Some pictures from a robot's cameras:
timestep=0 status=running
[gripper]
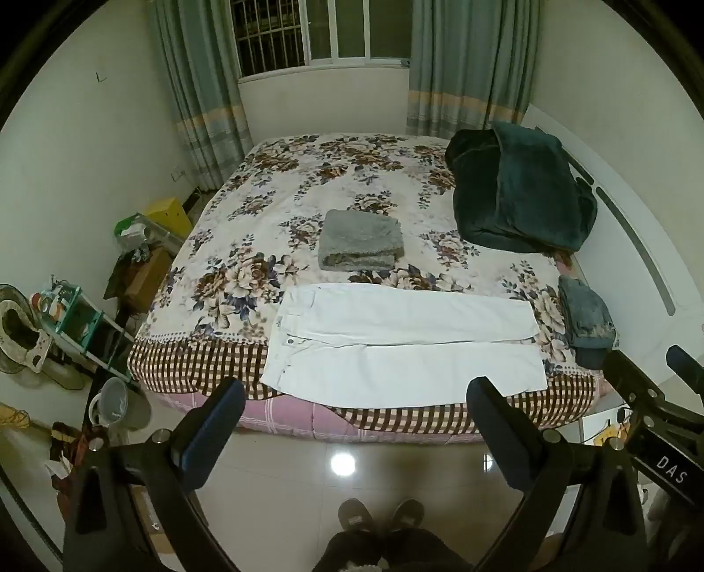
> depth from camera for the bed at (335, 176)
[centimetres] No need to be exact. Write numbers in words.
one hundred thirty-two centimetres
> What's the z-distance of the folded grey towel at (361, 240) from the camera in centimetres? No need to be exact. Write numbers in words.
ninety-three centimetres
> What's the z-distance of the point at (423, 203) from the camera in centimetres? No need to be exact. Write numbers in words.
one hundred eighteen centimetres
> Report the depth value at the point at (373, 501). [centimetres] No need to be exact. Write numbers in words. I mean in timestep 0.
ninety centimetres
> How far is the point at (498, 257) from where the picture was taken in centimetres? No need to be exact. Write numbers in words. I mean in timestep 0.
one hundred centimetres
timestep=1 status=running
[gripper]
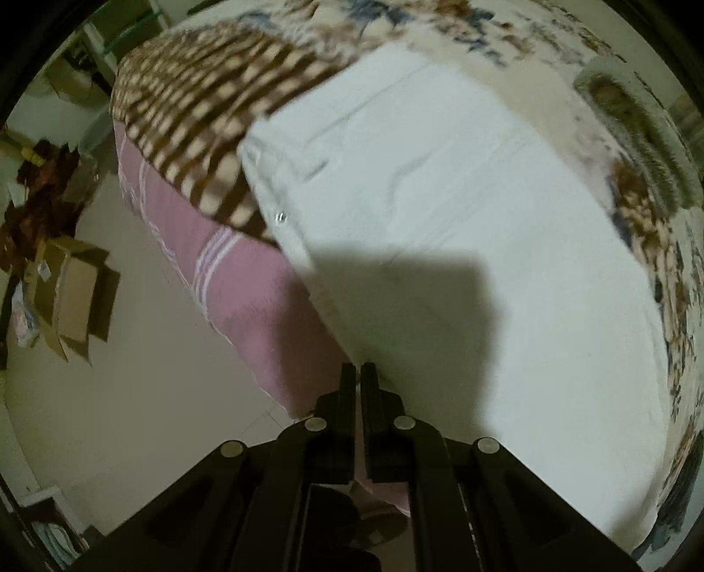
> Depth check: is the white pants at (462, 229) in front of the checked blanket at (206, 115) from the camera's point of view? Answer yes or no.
yes
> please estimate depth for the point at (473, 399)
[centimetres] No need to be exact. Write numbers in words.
fourteen centimetres
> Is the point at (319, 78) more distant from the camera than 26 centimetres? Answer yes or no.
no
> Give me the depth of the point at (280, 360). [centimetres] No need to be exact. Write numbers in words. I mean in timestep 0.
seventy-six centimetres
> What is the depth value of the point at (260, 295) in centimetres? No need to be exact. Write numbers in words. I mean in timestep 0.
ninety centimetres
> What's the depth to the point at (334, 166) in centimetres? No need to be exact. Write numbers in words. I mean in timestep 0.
one hundred thirty-eight centimetres
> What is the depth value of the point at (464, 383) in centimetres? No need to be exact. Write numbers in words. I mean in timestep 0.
seventy-one centimetres
